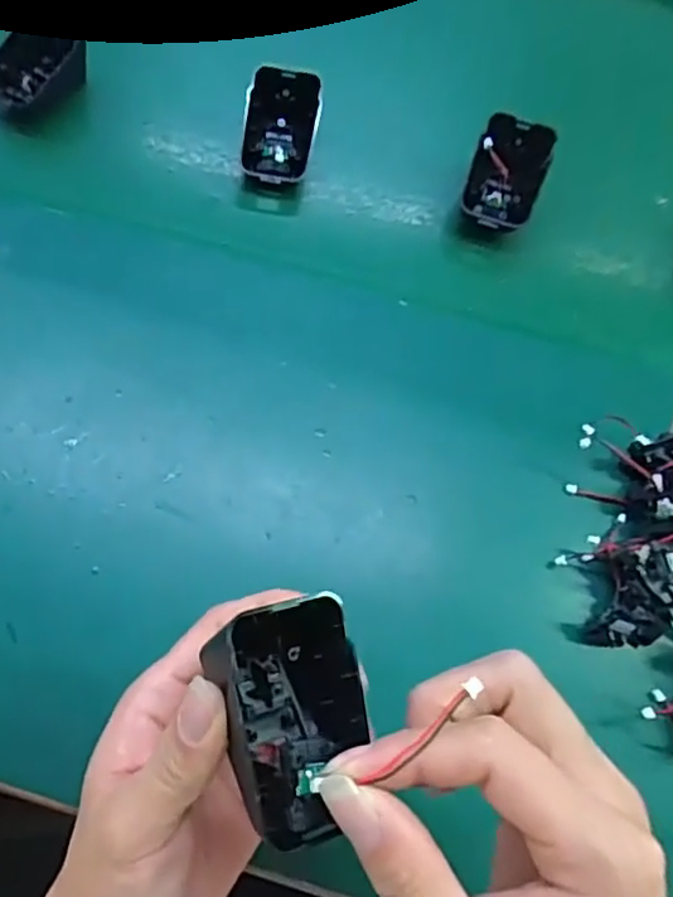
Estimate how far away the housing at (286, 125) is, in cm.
45.0
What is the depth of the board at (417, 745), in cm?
20.4
